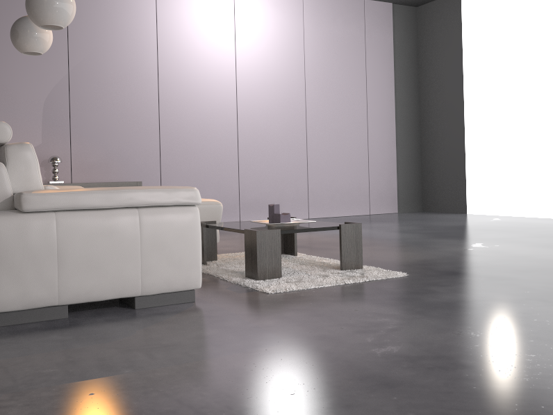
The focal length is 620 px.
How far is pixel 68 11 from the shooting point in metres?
3.82

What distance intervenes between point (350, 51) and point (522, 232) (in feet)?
12.4

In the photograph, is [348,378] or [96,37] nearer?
[348,378]

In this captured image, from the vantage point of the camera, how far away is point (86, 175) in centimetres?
670

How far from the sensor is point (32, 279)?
2486 millimetres

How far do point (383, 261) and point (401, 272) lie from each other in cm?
52

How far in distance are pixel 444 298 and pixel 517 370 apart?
103 cm

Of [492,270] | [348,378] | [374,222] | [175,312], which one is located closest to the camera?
[348,378]

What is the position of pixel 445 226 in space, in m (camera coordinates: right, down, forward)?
(1.76, 0.20, 6.42)

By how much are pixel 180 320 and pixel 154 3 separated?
5.39 meters

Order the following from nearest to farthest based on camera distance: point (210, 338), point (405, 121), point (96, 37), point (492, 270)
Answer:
point (210, 338)
point (492, 270)
point (96, 37)
point (405, 121)

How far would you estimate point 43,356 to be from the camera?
2.04 meters

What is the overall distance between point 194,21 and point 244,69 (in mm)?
833

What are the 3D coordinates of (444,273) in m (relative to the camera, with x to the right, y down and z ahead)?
(0.95, 0.37, 3.49)

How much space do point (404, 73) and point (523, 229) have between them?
3671 millimetres

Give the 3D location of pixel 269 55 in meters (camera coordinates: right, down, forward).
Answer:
(-0.08, -1.94, 7.74)

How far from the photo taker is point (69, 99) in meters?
6.60

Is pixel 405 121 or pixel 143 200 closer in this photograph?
pixel 143 200

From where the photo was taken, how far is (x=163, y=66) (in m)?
7.07

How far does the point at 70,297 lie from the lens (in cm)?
257

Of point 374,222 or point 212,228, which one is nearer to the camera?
point 212,228

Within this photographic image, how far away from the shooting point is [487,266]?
12.1 ft

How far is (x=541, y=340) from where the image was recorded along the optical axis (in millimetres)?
2089
